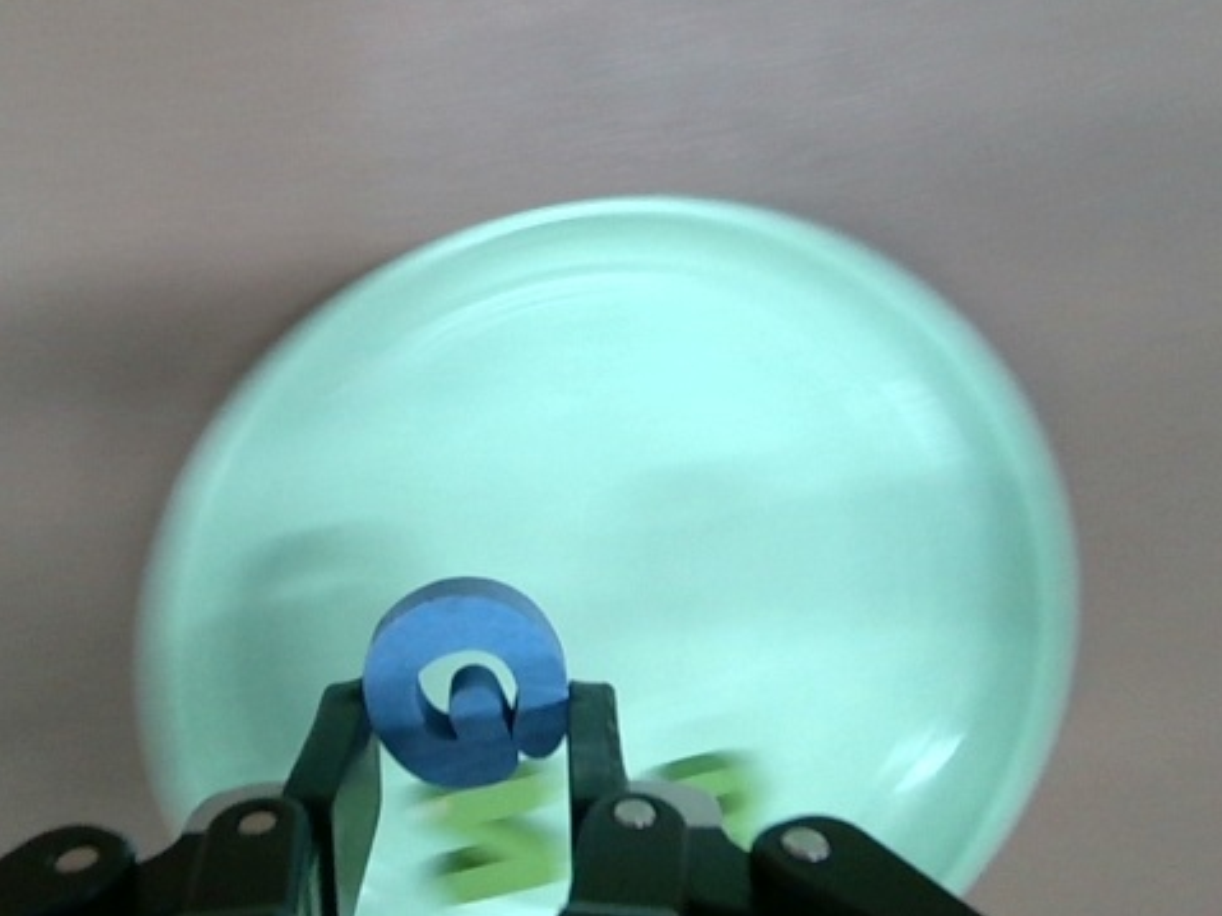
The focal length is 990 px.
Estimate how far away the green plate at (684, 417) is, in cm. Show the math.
True span ≈ 19.1 cm
Edge pixels: (179, 485), (1071, 567)
Span in the image = √((1071 - 179)² + (567 - 485)²) = 896 px
Depth = focal length · true span / span in the image = 990 · 19.1 / 896 = 21.1 cm
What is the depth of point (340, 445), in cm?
21.4
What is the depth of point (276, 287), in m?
0.216
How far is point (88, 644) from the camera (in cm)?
22.5
